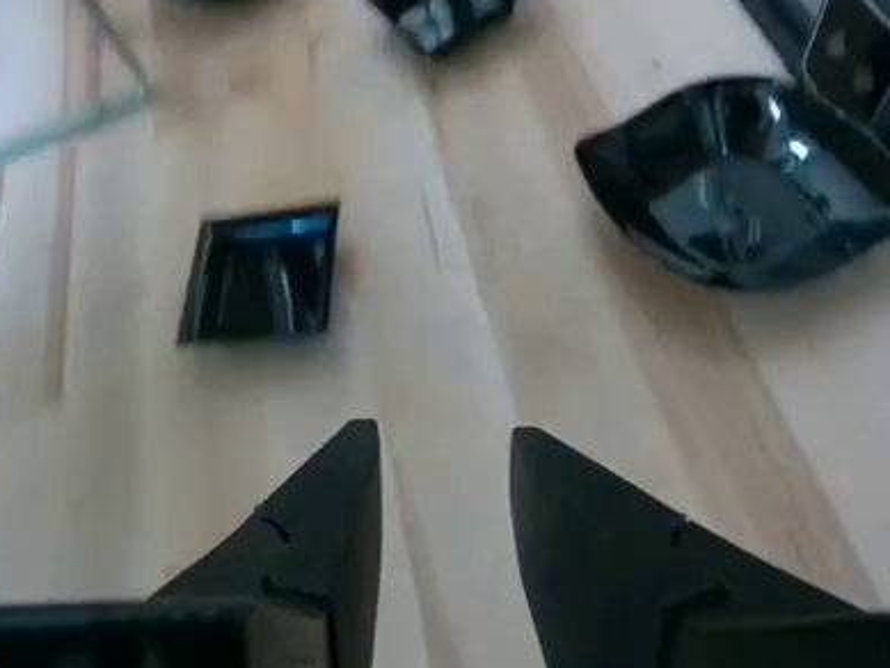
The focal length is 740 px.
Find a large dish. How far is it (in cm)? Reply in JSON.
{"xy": [744, 184], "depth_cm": 25.2}
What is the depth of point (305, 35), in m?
0.379
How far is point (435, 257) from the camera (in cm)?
29.0
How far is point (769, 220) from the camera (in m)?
0.241
